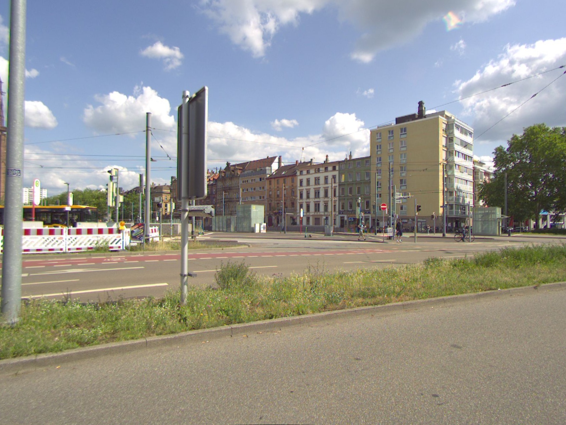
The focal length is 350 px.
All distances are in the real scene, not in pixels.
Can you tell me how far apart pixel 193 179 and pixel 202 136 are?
0.75 meters

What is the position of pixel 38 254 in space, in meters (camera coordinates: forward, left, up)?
(13.10, 9.36, -1.53)

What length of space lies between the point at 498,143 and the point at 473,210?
26.2m

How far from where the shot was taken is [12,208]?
4.23m

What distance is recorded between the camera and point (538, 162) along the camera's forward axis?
63744 mm

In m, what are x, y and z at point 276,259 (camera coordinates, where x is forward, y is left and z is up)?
(12.88, 0.27, -1.68)

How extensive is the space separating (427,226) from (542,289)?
187ft

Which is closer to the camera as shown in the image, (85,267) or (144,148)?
(85,267)

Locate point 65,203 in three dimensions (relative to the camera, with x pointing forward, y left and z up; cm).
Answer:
(3057, 1935, 74)

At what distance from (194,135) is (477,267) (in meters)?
8.64

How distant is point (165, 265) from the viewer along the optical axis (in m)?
10.8

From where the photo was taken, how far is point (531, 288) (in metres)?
7.64

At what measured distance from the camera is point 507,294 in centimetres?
697

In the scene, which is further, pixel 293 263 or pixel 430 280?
pixel 293 263

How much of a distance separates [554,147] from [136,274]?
2829 inches

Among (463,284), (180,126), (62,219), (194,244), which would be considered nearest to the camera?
(180,126)

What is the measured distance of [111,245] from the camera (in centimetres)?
1482

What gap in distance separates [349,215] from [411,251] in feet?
194

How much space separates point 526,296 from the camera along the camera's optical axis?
6.90 m

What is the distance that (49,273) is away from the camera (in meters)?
9.11

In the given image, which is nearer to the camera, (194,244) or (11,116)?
(11,116)

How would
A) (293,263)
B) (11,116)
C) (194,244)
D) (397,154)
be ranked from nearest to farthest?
(11,116) < (293,263) < (194,244) < (397,154)

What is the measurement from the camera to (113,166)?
20.9 metres
